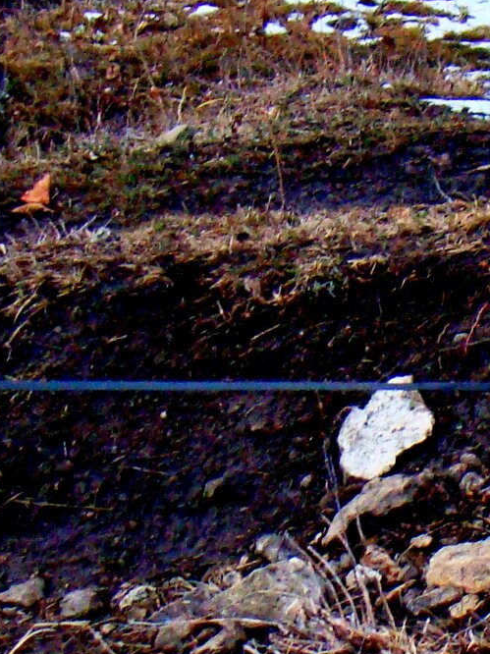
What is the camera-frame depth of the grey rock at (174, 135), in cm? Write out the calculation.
Edges: (153, 144), (194, 127)
Physical size across the line of sight ≈ 22.3 cm
Apparent size = √((194 − 153)² + (144 − 127)²) = 44 px
Focal length ≈ 1120 px
Depth = focal length × physical size / apparent size = 1120 × 22.3 / 44 = 567.6 cm
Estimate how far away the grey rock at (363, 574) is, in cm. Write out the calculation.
Edges: (345, 577), (382, 577)
Physical size across the line of sight ≈ 10.1 cm
Apparent size = 382 − 345 = 37 px
Depth = focal length × physical size / apparent size = 1120 × 10.1 / 37 = 305.7 cm
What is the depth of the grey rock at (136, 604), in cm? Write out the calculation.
Edges: (124, 615), (155, 588)
Physical size across the line of sight ≈ 11.7 cm
Apparent size = √((155 − 124)² + (615 − 588)²) = 41 px
Depth = focal length × physical size / apparent size = 1120 × 11.7 / 41 = 319.6 cm
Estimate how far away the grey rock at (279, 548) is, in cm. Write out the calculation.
Edges: (254, 551), (299, 551)
Physical size across the line of sight ≈ 13.3 cm
Apparent size = 299 − 254 = 45 px
Depth = focal length × physical size / apparent size = 1120 × 13.3 / 45 = 331.0 cm
